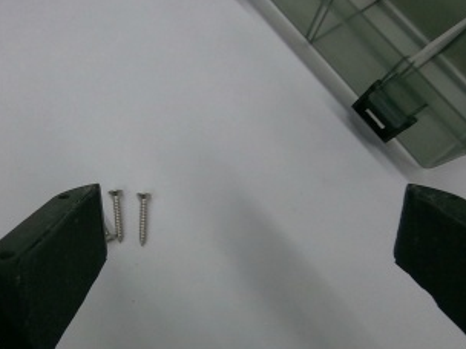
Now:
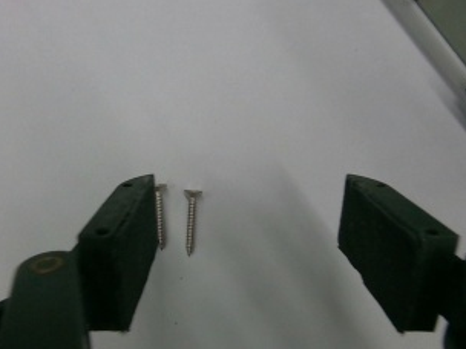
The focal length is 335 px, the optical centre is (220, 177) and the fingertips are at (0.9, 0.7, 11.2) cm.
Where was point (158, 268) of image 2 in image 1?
[115, 258]
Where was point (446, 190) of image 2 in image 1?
[345, 183]
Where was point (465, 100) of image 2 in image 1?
[353, 114]
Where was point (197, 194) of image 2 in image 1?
[147, 196]
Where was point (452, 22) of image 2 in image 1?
[336, 57]
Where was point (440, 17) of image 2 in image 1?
[330, 55]
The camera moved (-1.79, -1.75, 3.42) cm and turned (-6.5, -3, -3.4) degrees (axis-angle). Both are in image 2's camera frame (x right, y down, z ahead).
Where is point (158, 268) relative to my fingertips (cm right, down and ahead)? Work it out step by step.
Same point in image 1: (115, 258)
Lens distortion: small
With the camera's turn undone = (115, 258) rotated by (6.5, 3, 3.4) degrees = (132, 212)
Parallax in y = 212 − 268 = -56 px
Pixels from centre = 212 − 177 = 35 px
Depth = (focal length × move down − pixels from centre × move ahead) / parallax = (335 × (-1.75) − 35 × 3.42) / (-56) = (-586.25 − 119.7) / (-56) = -705.95 / (-56) = 12.6 cm
Right of the camera = (x − centre x) × depth / focal length = (158 − 220) × 12.6 / 335 = -2.3 cm
Down from the camera = (y − centre y) × depth / focal length = (268 − 177) × 12.6 / 335 = 3.4 cm
Offset = (right, down, depth) − fingertips = (-2.3, 3.4, 12.6) − (0.9, 0.7, 11.2) = (-3.2, 2.7, 1.4) cm
Would the fingertips close on that exact spot? no
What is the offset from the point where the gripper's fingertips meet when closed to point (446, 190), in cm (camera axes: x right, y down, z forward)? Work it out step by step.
Same point in image 1: (345, 183)
Lens distortion: small
With the camera's turn undone = (345, 183) rotated by (6.5, 3, 3.4) degrees = (366, 153)
Parallax in x = 366 − 446 = -80 px
Pixels from centre = 366 − 220 = 146 px
Depth = (focal length × move right − pixels from centre × move ahead) / parallax = (335 × (-1.79) − 146 × 3.42) / (-80) = (-599.65 − 499.32) / (-80) = -1098.97 / (-80) = 13.7 cm
Right of the camera ≈ 9.4 cm
Down from the camera ≈ 0.6 cm
Offset = (right, down, depth) − fingertips = (9.4, 0.6, 13.7) − (0.9, 0.7, 11.2) = (8.5, -0.1, 2.5) cm
Would the fingertips close on that exact spot? no
